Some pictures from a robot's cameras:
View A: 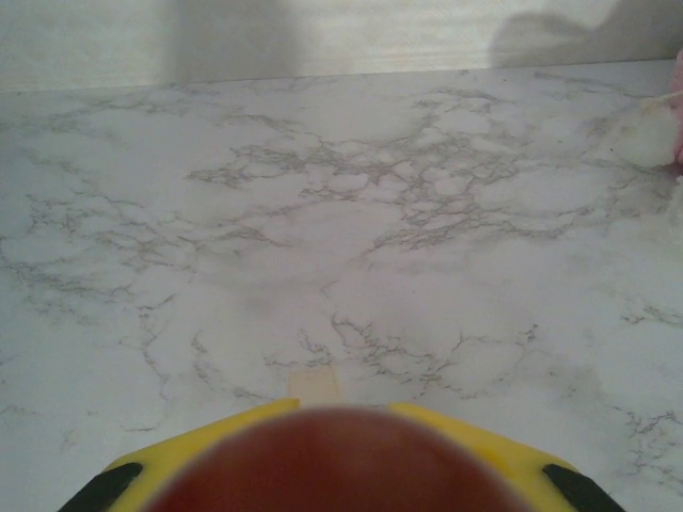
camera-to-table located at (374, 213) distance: 0.37 m.
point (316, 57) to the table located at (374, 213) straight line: 0.23 m.
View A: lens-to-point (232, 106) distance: 0.48 m.
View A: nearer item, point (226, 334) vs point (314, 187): Point (226, 334).
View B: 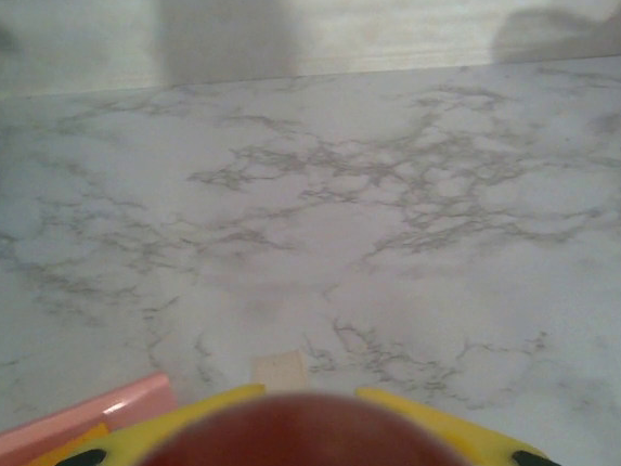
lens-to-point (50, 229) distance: 0.40 m.
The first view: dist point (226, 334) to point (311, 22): 0.35 m.
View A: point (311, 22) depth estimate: 0.46 m.
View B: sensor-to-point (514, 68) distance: 0.50 m.
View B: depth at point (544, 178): 0.39 m.
